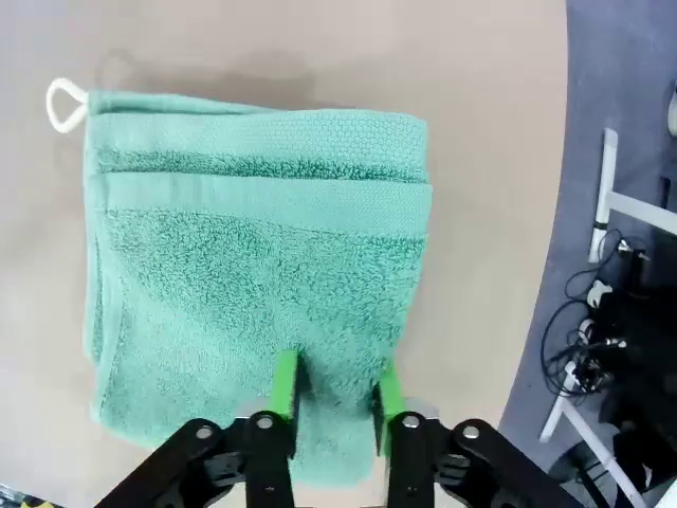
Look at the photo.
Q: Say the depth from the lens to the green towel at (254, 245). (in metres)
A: 0.170 metres
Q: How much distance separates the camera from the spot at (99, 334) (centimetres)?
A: 19.9 centimetres
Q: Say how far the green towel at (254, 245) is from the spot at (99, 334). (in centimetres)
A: 12.3 centimetres
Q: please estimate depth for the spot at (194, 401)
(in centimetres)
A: 19.6 centimetres
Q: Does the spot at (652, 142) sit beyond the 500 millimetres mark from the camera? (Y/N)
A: Y
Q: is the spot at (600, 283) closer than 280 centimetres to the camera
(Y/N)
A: Y
